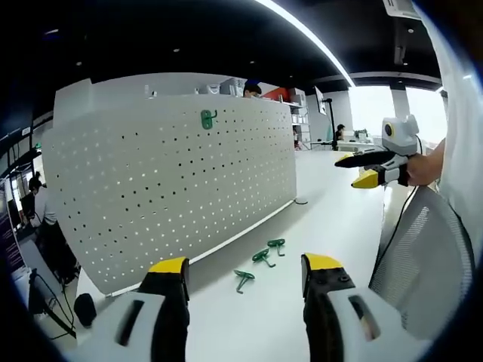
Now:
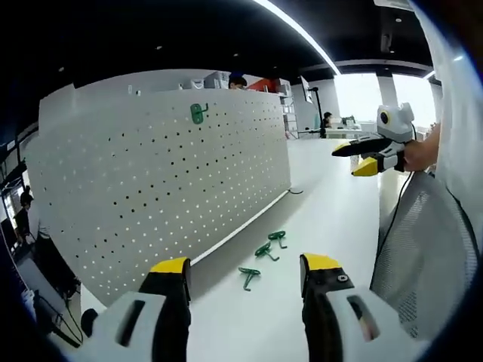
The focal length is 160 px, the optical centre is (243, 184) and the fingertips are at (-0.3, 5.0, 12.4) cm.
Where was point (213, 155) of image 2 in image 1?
[220, 160]
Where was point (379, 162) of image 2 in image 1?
[380, 175]
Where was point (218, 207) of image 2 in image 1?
[221, 211]
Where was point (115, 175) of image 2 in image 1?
[125, 170]
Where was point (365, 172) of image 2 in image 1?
[366, 184]
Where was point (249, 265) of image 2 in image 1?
[246, 269]
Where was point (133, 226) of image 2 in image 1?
[137, 220]
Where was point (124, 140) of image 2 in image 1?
[137, 139]
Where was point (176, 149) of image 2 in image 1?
[185, 152]
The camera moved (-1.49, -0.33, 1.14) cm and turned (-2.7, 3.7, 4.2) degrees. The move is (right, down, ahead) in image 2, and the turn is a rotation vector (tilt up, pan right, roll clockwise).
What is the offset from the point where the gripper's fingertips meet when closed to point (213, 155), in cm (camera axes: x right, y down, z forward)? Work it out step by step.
Same point in image 1: (220, 160)
Lens distortion: small
With the camera's turn undone = (220, 160) rotated by (2.7, -3.7, -4.2) degrees = (207, 154)
Parallax in x = 207 - 213 = -6 px, too small to triangulate
Estimated depth ≈ 34.4 cm
Right of the camera ≈ -6.6 cm
Down from the camera ≈ -6.3 cm
From the fingertips = (right, down, depth) - fingertips = (-6.6, -6.3, 34.4) - (-0.3, 5.0, 12.4) = (-6.3, -11.3, 22.0) cm
Is that point where the fingertips would close? no
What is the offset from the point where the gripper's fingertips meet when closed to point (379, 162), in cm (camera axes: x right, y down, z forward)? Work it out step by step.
Same point in image 1: (380, 175)
Lens distortion: too large to triangulate
Estimated depth ≈ 18.8 cm
Right of the camera ≈ 22.0 cm
Down from the camera ≈ -3.6 cm
From the fingertips = (right, down, depth) - fingertips = (22.0, -3.6, 18.8) - (-0.3, 5.0, 12.4) = (22.3, -8.6, 6.4) cm
Is that point where the fingertips would close? no
